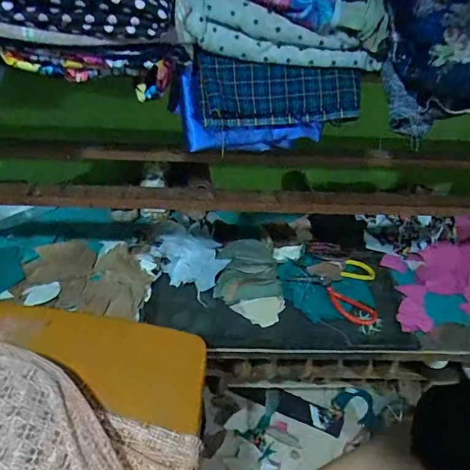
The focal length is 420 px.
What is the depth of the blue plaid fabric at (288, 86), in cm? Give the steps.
Opposite edges: (197, 85), (360, 105)
Real span ≈ 20.6 cm
Span in pixels = √((360 − 197)² + (105 − 85)²) = 164 px
Depth = focal length × real span / span in pixels = 420 × 20.6 / 164 = 52.8 cm
